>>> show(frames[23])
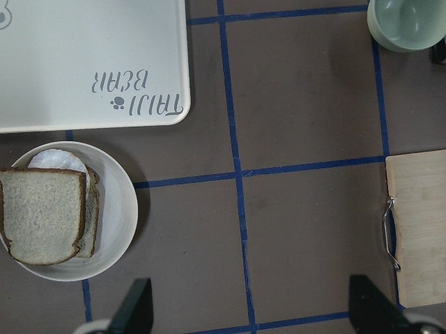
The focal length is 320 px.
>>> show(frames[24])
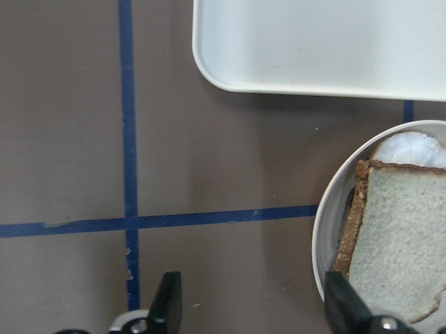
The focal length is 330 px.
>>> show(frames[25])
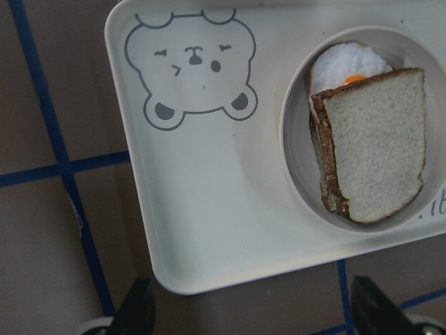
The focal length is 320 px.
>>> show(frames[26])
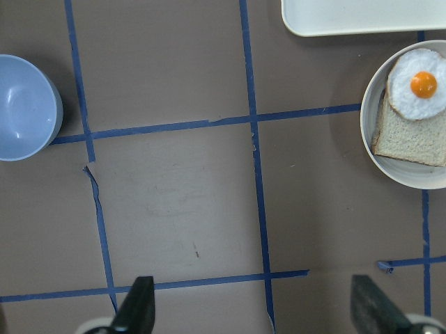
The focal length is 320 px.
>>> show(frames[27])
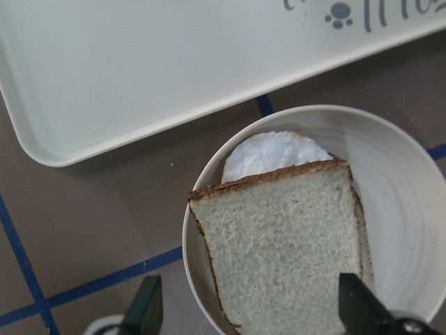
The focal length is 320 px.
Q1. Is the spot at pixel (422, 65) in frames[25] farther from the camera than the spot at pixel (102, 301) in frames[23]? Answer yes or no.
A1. no

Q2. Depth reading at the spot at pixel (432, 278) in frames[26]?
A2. 48.7 centimetres

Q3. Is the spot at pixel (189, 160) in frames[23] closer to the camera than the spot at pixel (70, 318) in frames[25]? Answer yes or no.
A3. no

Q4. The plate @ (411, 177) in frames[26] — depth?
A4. 45.5 centimetres

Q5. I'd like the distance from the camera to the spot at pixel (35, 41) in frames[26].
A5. 45.1 centimetres

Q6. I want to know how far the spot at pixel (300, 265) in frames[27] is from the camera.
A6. 22.3 centimetres

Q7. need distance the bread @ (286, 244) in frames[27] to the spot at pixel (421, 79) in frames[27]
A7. 16.5 centimetres

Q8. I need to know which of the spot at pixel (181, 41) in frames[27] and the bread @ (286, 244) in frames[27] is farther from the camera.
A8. the spot at pixel (181, 41) in frames[27]

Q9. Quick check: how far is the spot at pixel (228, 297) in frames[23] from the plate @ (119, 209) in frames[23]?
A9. 21.2 centimetres

